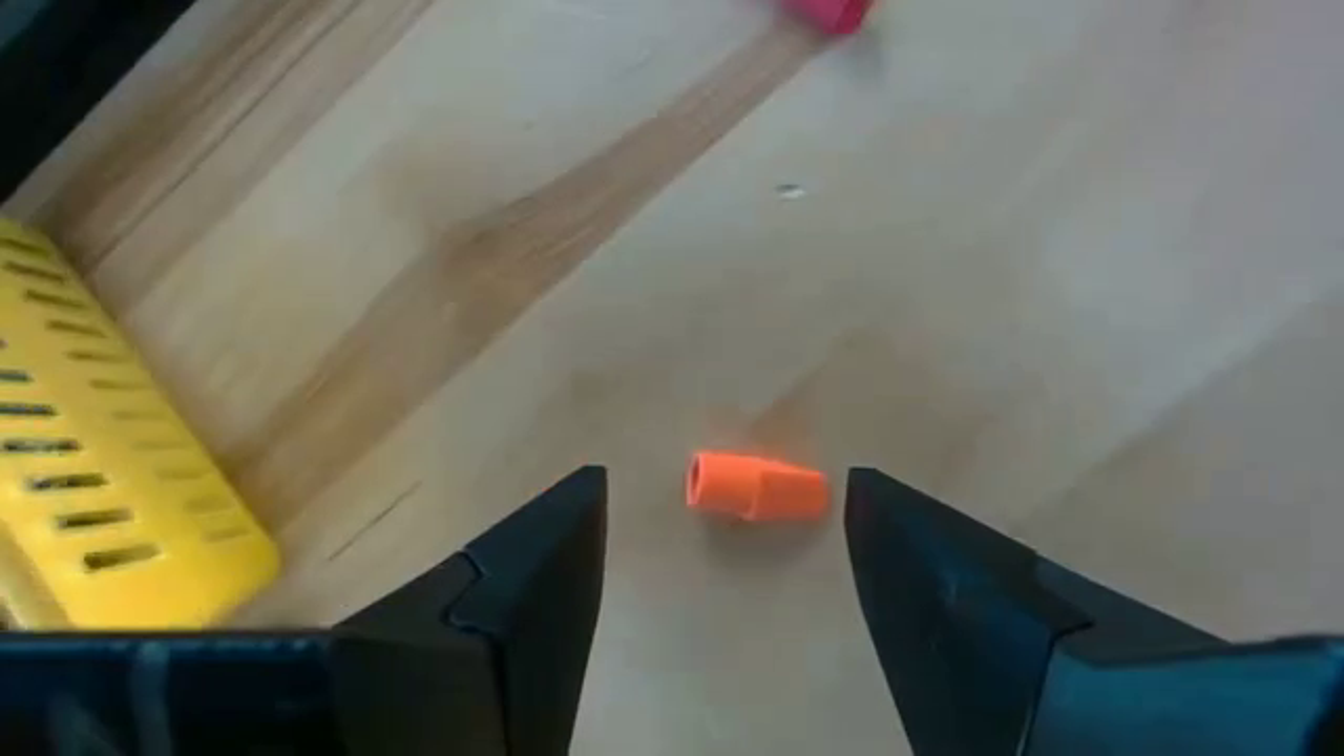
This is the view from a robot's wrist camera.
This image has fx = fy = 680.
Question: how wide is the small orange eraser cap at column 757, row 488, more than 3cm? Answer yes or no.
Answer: no

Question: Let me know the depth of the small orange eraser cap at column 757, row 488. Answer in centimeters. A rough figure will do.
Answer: 12cm

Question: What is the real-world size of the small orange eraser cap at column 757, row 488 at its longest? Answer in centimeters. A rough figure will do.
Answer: 3cm

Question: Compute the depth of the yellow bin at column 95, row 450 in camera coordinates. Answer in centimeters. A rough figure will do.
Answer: 12cm

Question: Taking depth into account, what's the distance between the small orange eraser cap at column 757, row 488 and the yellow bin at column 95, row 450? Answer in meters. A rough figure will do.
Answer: 0.12m

